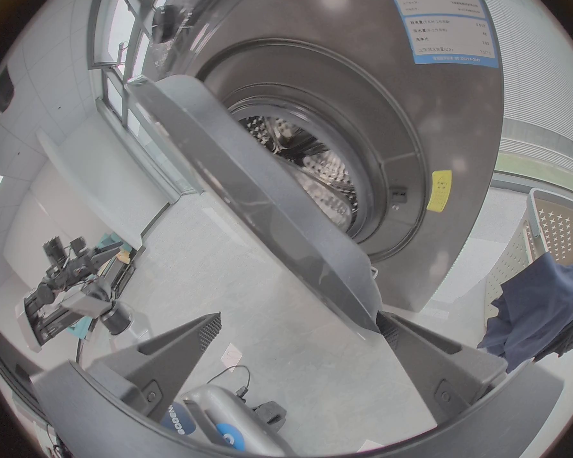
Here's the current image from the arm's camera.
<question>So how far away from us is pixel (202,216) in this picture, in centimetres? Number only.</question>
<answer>173.4</answer>
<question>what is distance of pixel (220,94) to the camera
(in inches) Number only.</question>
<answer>7.2</answer>
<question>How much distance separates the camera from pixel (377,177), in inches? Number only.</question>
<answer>6.8</answer>
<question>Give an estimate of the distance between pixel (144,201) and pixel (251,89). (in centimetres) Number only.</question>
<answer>307.2</answer>
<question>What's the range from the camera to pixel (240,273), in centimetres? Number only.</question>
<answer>89.7</answer>
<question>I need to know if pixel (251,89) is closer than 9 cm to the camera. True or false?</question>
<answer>false</answer>
